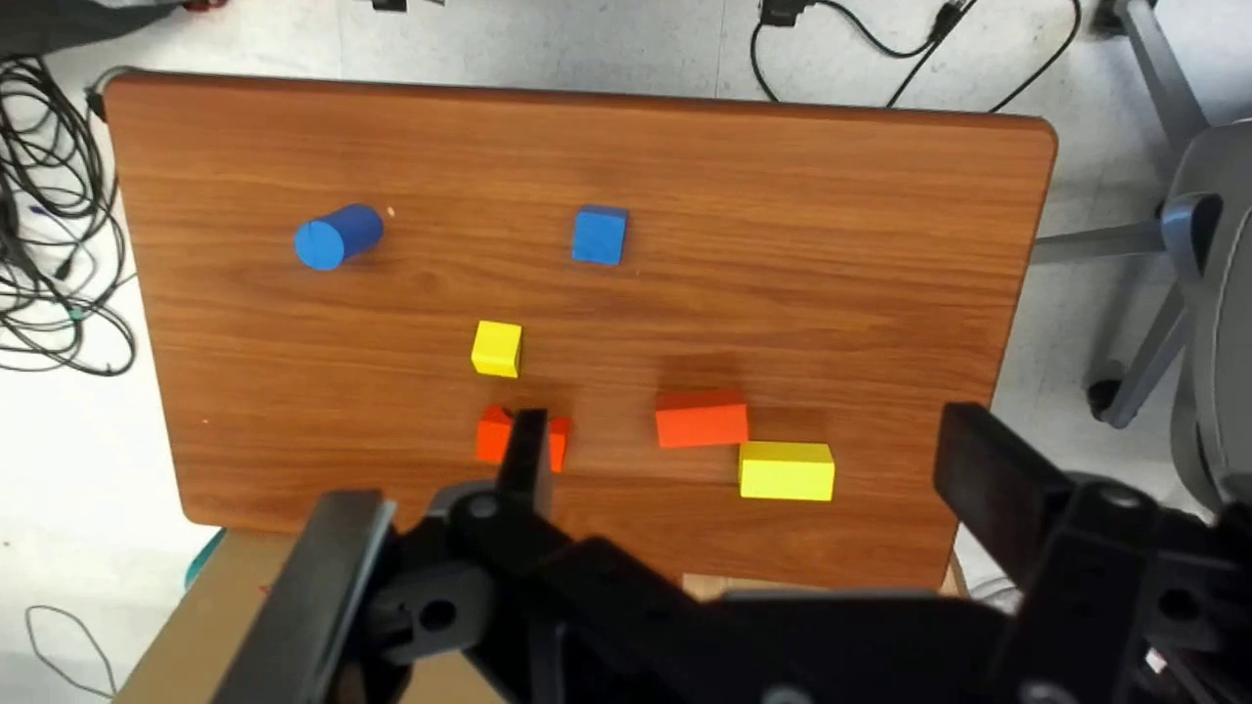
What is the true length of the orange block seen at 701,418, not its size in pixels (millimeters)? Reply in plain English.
In the real world, the longest dimension of the orange block seen at 701,418 is about 60 millimeters.
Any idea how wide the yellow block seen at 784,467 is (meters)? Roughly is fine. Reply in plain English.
The physical width of the yellow block seen at 784,467 comes out to 0.04 meters.
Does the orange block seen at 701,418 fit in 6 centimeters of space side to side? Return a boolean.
True
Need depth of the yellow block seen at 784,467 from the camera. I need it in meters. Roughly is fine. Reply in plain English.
The distance from the camera to the yellow block seen at 784,467 is 0.48 meters.
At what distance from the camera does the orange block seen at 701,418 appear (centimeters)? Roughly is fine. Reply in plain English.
The orange block seen at 701,418 is at a depth of 48 centimeters.
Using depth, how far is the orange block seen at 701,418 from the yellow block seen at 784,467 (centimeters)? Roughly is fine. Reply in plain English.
The estimated distance from the yellow block seen at 784,467 to the orange block seen at 701,418 is 7 centimeters.
